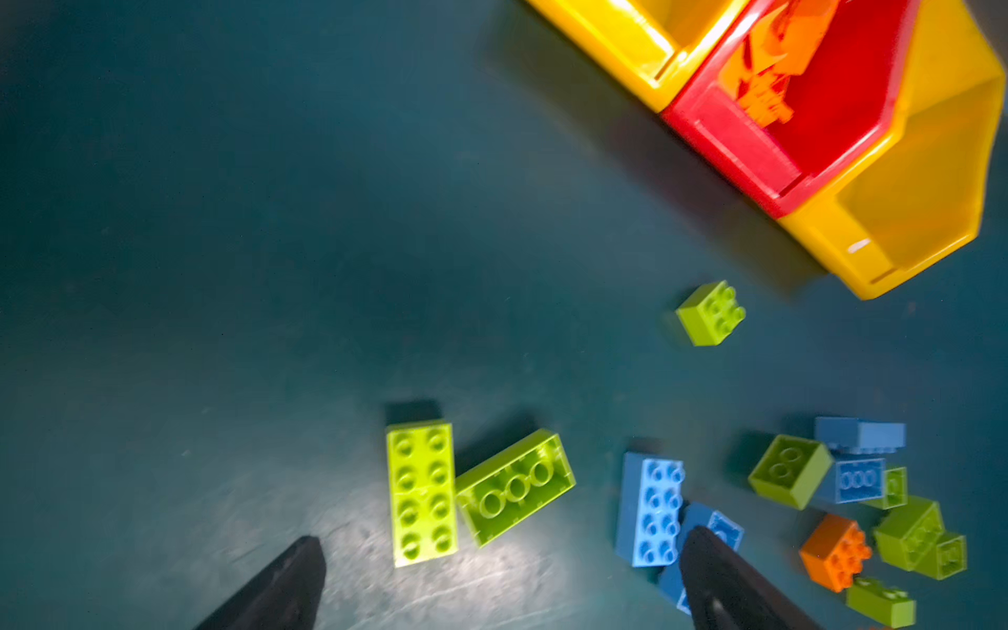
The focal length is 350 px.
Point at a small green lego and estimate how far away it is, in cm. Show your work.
Location: (796, 462)
Edges: (772, 499), (809, 440)
Apparent size = sqrt((809 - 772)^2 + (499 - 440)^2) = 70 px
Physical size: about 5.5 cm
Distance = focal length * physical size / apparent size = 350 * 5.5 / 70 = 27.5 cm
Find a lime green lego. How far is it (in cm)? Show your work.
Location: (523, 478)
Edges: (463, 515), (565, 455)
Apparent size = sqrt((565 - 463)^2 + (515 - 455)^2) = 118 px
Physical size: about 6.5 cm
Distance = focal length * physical size / apparent size = 350 * 6.5 / 118 = 19.3 cm
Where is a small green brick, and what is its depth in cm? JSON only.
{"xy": [887, 605], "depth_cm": 29.8}
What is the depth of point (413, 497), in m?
0.18
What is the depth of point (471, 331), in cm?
20.9
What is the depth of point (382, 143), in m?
0.20
